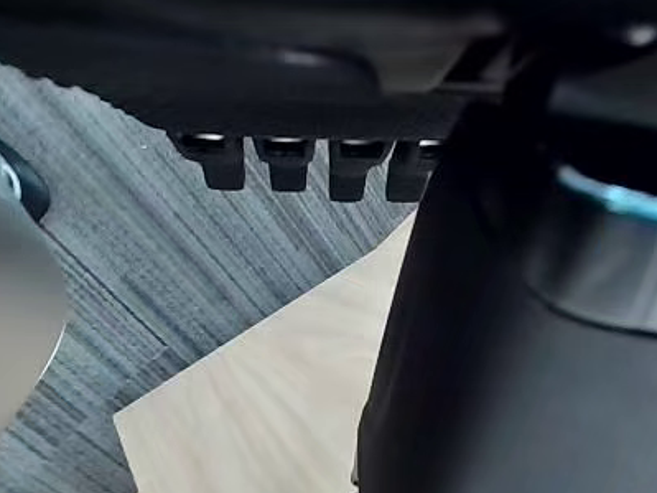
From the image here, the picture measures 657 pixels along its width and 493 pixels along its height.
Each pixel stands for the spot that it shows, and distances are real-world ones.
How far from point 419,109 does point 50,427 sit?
2.222 ft

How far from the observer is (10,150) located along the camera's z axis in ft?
1.788

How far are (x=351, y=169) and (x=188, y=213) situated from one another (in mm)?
566

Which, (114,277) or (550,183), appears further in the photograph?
(114,277)

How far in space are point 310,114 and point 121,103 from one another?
27mm

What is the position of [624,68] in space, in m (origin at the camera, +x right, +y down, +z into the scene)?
(0.028, -0.017, 0.046)

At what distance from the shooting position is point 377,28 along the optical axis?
4.8 centimetres

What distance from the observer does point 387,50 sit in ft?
0.166

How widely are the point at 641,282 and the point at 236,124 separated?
0.062 m

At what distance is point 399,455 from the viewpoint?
0.192 feet

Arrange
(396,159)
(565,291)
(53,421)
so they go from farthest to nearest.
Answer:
(53,421) → (396,159) → (565,291)

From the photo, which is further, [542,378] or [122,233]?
[122,233]

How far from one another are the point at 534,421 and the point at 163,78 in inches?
2.19

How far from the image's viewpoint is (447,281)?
5.3cm

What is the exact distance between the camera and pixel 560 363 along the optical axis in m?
0.044

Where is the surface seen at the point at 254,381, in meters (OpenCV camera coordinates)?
(-0.079, 0.144, 0.518)

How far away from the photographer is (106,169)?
0.597 meters

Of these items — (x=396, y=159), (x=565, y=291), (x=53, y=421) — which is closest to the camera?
(x=565, y=291)

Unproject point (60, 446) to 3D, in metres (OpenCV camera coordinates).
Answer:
(-0.329, 0.245, 0.601)

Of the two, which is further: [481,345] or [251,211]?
[251,211]

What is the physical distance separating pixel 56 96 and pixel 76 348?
0.978 feet

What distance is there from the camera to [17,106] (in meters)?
0.542

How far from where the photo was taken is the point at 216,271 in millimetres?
684
